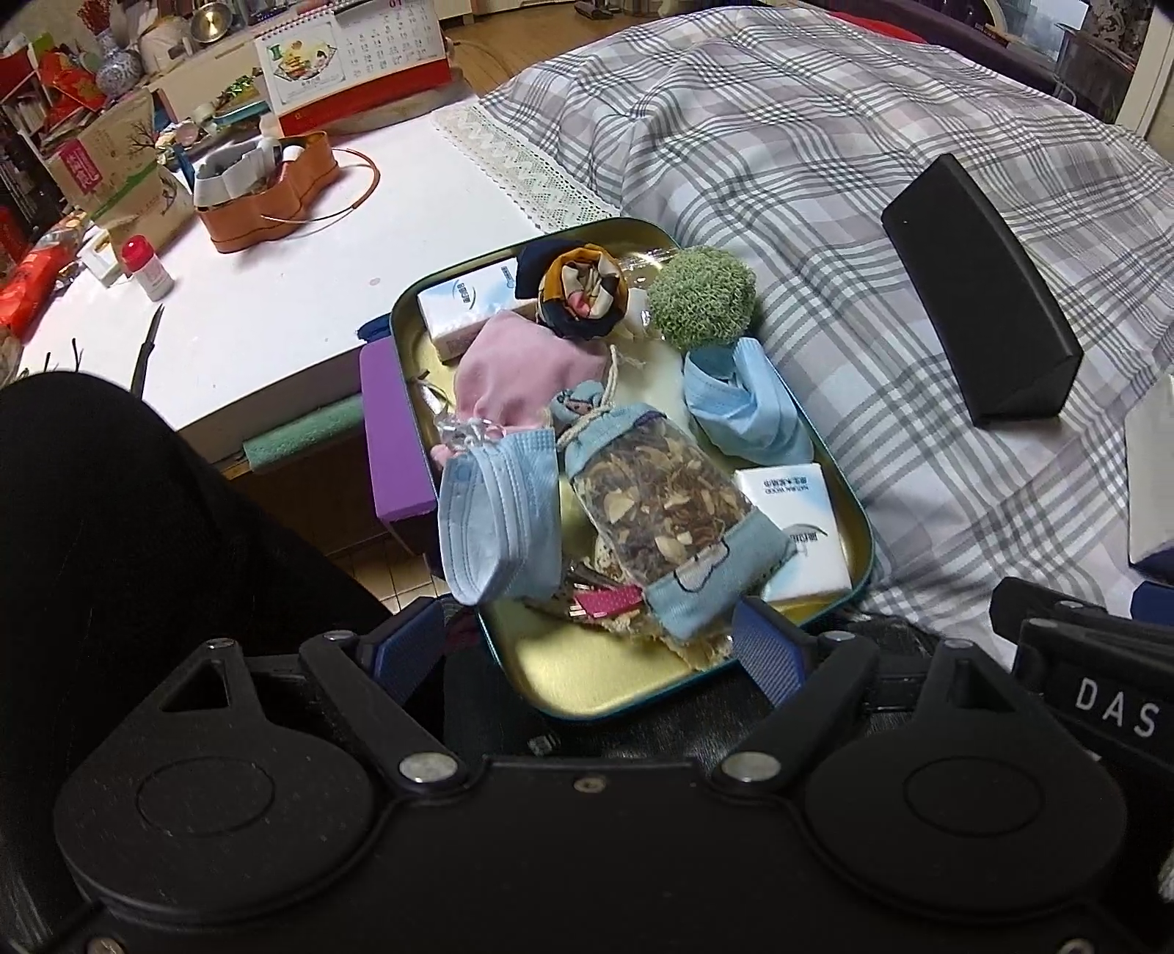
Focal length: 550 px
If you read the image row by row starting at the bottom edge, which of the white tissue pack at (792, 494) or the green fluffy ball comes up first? the white tissue pack
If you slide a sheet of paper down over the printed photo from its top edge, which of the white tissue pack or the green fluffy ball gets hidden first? the green fluffy ball
